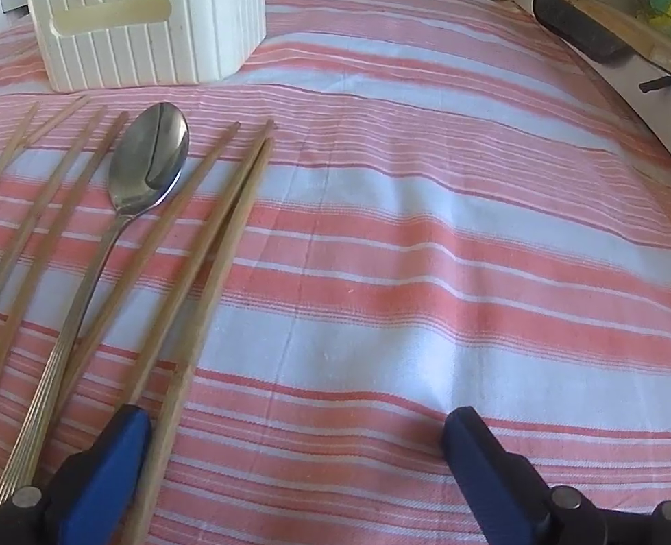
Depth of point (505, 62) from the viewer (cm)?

I'd say 32.3 cm.

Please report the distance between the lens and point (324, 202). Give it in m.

Somewhere near 0.175 m.

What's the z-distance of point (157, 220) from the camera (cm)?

I'd estimate 16.2 cm.

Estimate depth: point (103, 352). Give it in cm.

Its depth is about 12.2 cm.

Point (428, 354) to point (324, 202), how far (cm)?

About 7.9 cm.

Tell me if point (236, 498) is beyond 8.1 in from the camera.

No.

